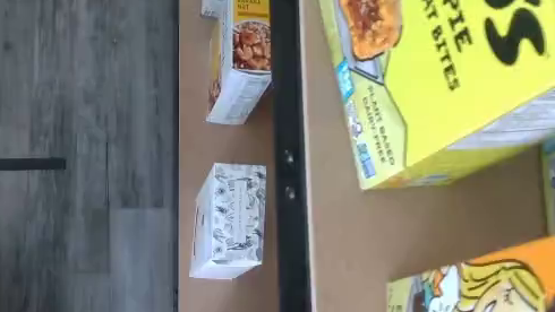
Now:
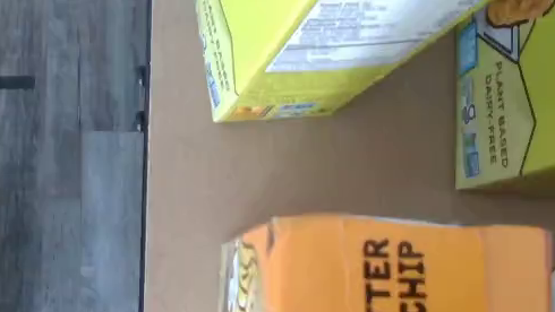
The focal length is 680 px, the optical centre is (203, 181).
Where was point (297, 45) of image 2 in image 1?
[484, 130]
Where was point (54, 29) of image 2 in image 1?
[84, 115]
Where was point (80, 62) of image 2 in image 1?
[108, 145]
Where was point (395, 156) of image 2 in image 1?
[502, 216]
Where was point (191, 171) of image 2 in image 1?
[346, 229]
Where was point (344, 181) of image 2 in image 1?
[465, 236]
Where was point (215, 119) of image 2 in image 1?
[364, 187]
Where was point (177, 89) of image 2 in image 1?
[330, 165]
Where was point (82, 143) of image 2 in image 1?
[110, 219]
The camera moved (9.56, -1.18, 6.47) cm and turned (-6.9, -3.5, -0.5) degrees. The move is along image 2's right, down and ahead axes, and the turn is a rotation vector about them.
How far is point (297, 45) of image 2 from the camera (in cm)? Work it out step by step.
In image 1: (484, 130)
Lens distortion: small
Without the rotation = (484, 130) rotated by (6.9, 3.5, 0.5) degrees = (540, 47)
Disparity in x = 540 − 297 = 243 px
Pixels from centre = 540 − 203 = 337 px
Depth = (focal length × move right − pixels from centre × move ahead) / disparity = (680 × 9.56 − 337 × 6.47) / 243 = (6500.8 − 2180.39) / 243 = 4320.41 / 243 = 17.8 cm
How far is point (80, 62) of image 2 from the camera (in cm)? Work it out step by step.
In image 1: (108, 145)
Lens distortion: small
Without the rotation = (108, 145) rotated by (6.9, 3.5, 0.5) degrees = (150, 62)
Disparity in x = 150 − 80 = 70 px
Pixels from centre = 150 − 203 = -53 px
Depth = (focal length × move right − pixels from centre × move ahead) / disparity = (680 × 9.56 − (-53) × 6.47) / 70 = (6500.8 − (-342.91)) / 70 = 6843.71 / 70 = 97.8 cm
